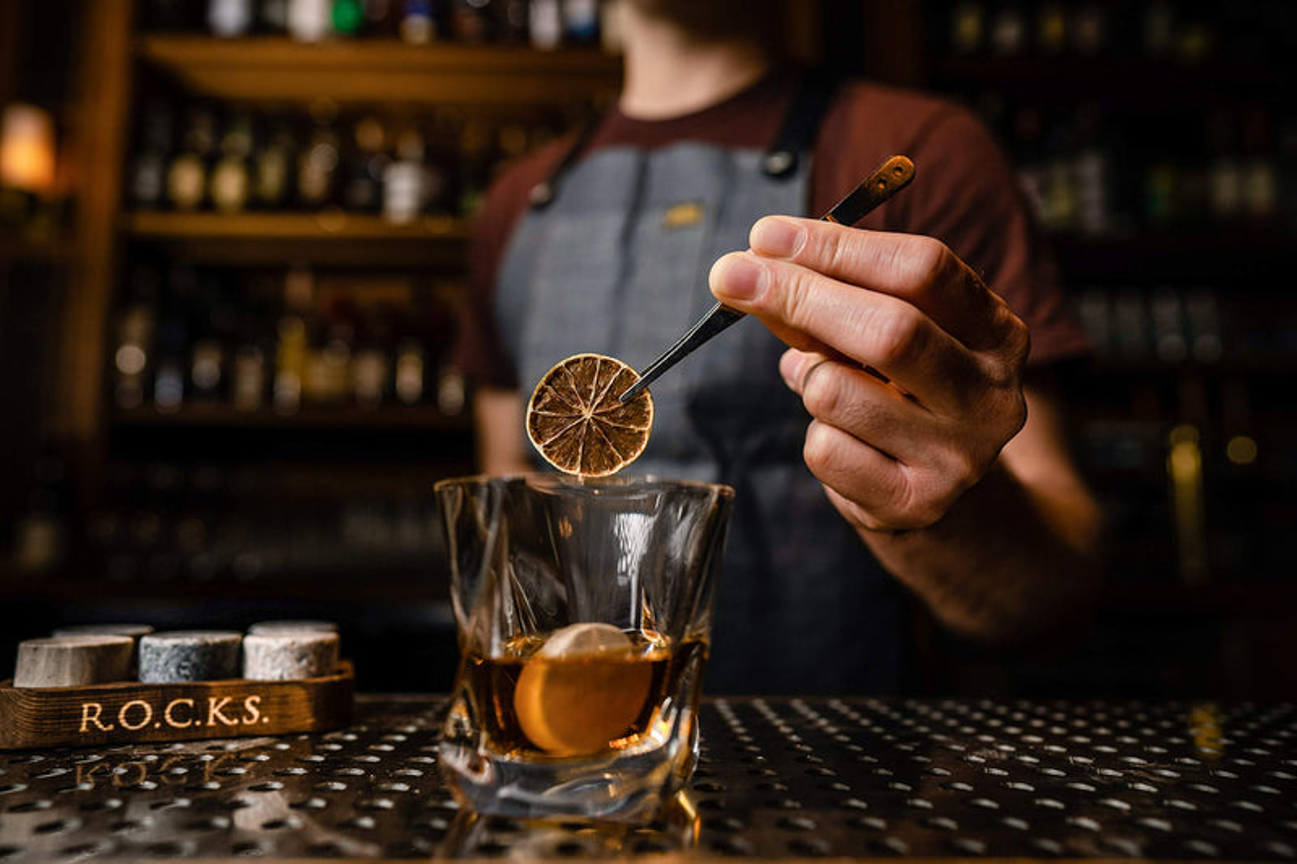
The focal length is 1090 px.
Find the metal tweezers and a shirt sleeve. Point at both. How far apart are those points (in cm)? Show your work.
Metal tweezers: pixel (838, 214), depth ≈ 39.2 cm
Shirt sleeve: pixel (950, 200), depth ≈ 60.9 cm
Offset across the image ≈ 11.3 cm
Depth offset = 60.9 − 39.2 = 21.7 cm
Straight-line distance = √(offset across the image² + depth offset²) = √(11.3² + 21.7²) = 24.5 cm
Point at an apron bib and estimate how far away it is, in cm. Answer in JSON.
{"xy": [710, 397], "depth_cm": 66.5}
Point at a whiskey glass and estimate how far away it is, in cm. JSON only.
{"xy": [579, 639], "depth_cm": 34.2}
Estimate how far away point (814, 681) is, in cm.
66.5
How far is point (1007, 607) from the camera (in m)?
0.583
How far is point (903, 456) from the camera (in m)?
0.405
